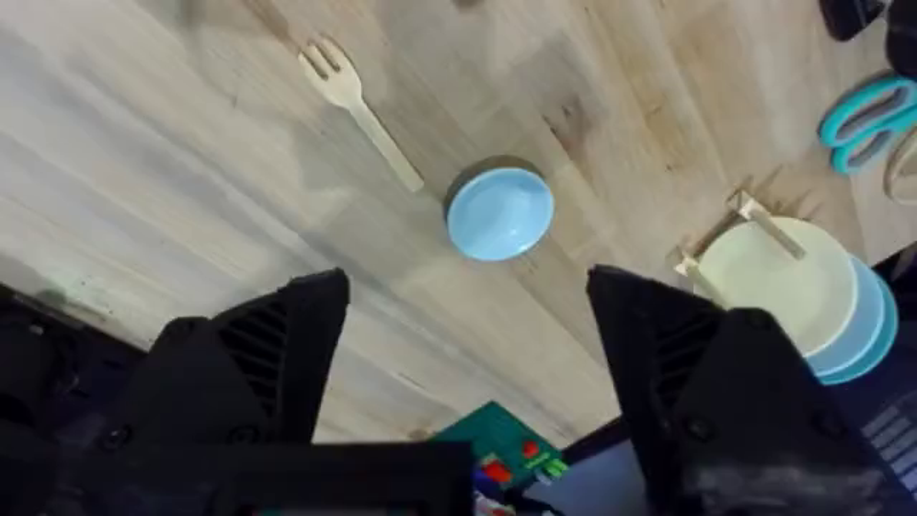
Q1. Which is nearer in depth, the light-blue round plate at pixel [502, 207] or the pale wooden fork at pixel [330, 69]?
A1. pale wooden fork

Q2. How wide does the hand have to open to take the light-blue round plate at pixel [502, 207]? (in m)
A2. 0.079

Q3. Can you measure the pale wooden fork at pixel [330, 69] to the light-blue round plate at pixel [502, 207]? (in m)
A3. 0.148

